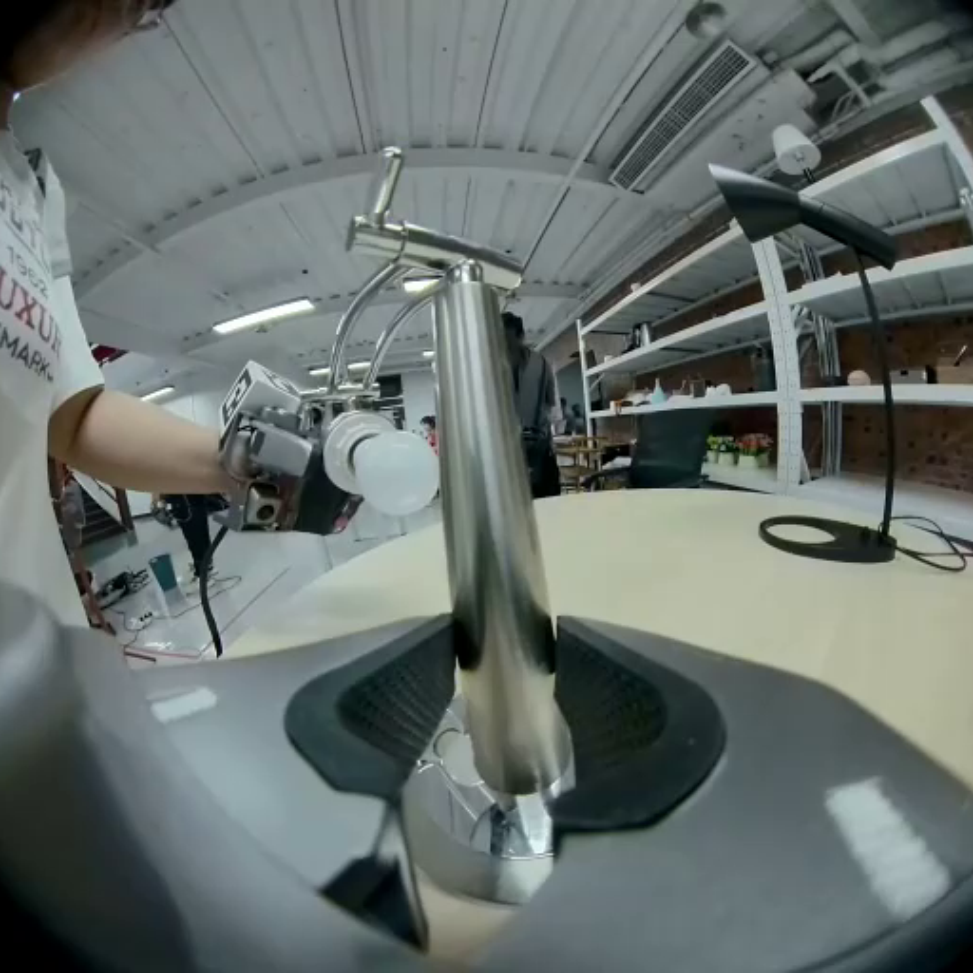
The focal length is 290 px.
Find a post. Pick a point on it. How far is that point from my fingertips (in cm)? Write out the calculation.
Where the fingertips would meet: at (487, 614), depth ~ 10.7 cm
Post: at (496, 578), depth ~ 9.8 cm
Forward = object depth - fingertip depth = 9.8 - 10.7 = -0.9 cm
Right of the fingertips ~ 0.4 cm
Down from the fingertips ~ -1.8 cm
Distance = sqrt(forward**2 + right**2 + down**2) = sqrt((-0.9)**2 + 0.4**2 + (-1.8)**2) = 2.1 cm
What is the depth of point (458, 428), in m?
0.101
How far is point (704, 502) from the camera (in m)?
0.540
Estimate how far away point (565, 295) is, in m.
3.399
